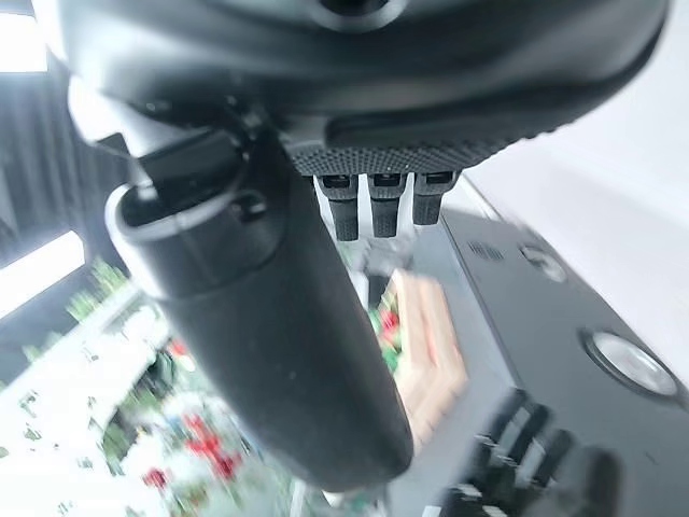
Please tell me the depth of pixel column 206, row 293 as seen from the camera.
6.1cm or so.
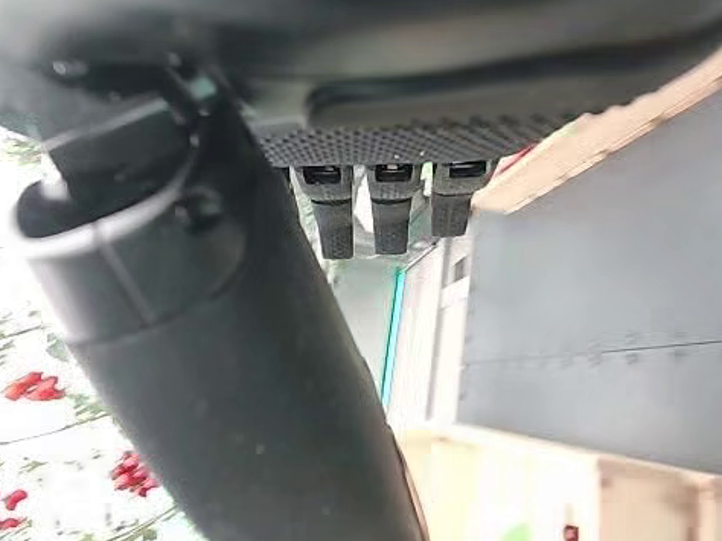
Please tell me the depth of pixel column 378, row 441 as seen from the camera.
7.9cm or so.
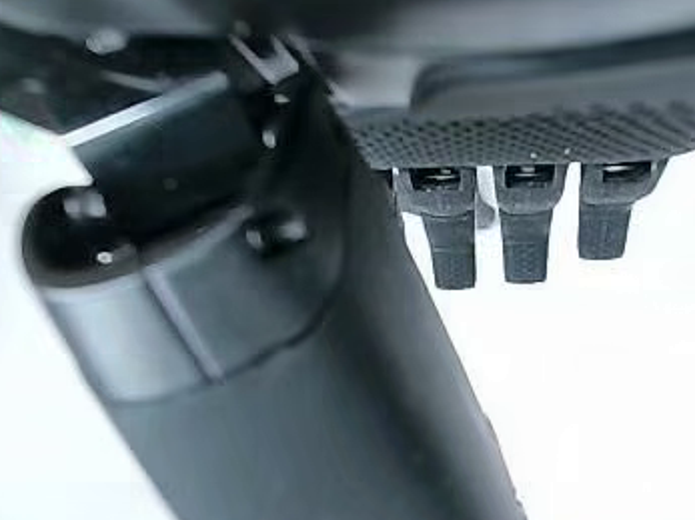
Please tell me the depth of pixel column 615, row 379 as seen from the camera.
57.2cm or so.
